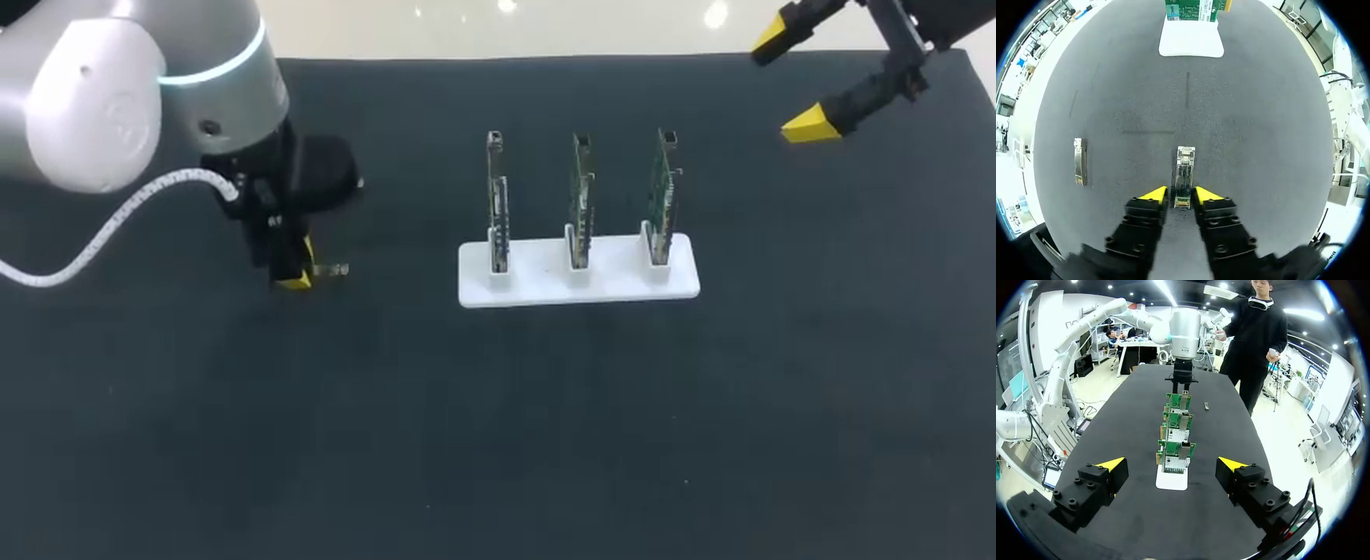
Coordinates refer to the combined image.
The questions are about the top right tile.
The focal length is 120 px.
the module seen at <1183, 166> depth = 107 millimetres
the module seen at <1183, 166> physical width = 16 millimetres
